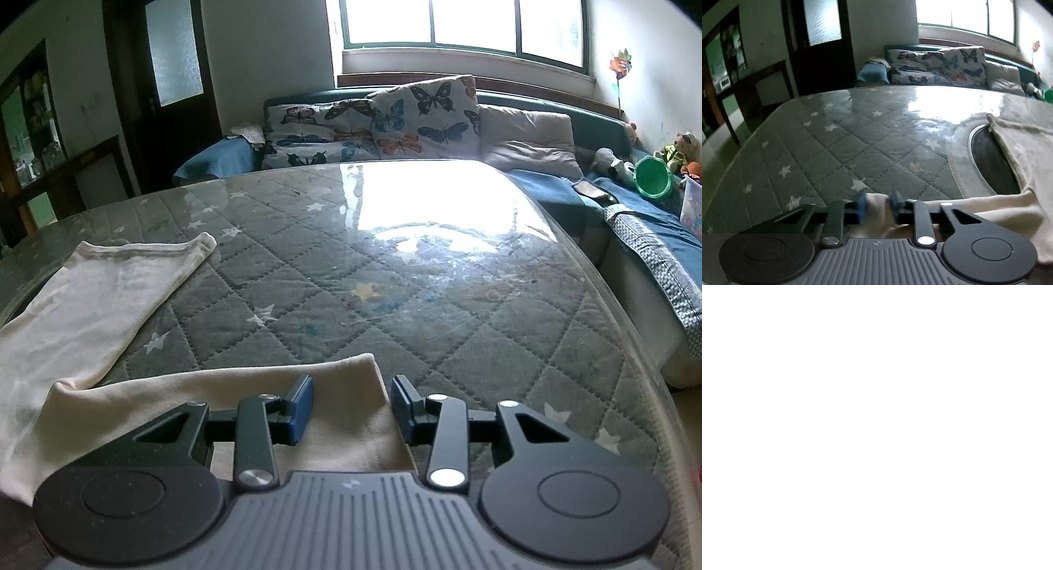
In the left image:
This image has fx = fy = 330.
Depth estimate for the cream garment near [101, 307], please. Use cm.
I'd estimate 25.8 cm.
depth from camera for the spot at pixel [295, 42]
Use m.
I'd say 1.452 m.
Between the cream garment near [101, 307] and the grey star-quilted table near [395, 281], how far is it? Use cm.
It comes to 28.5 cm.
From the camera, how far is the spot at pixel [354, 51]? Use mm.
1886 mm from the camera.
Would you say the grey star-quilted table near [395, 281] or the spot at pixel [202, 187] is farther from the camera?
The farther one is the spot at pixel [202, 187].
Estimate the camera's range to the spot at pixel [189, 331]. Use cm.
Approximately 22.8 cm.
